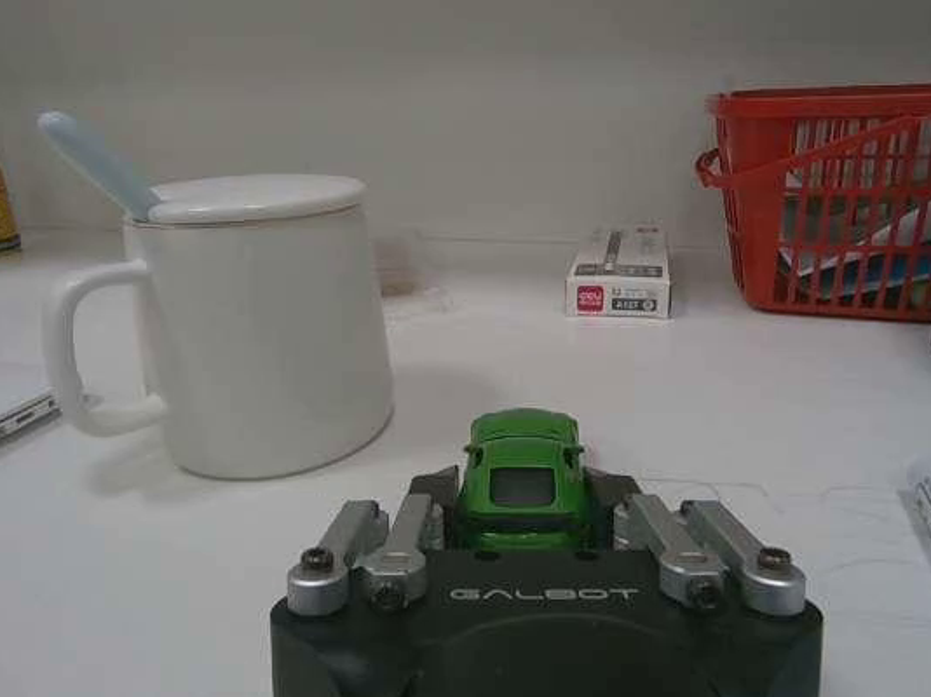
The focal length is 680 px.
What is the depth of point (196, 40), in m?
0.605
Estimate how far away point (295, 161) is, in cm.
61.9
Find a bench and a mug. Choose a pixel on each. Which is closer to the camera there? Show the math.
Bench: pixel (149, 610), depth ≈ 18.3 cm
Mug: pixel (236, 321), depth ≈ 22.0 cm
Depths: 18.3 < 22.0
Closer to the camera: bench
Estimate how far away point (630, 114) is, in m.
0.521
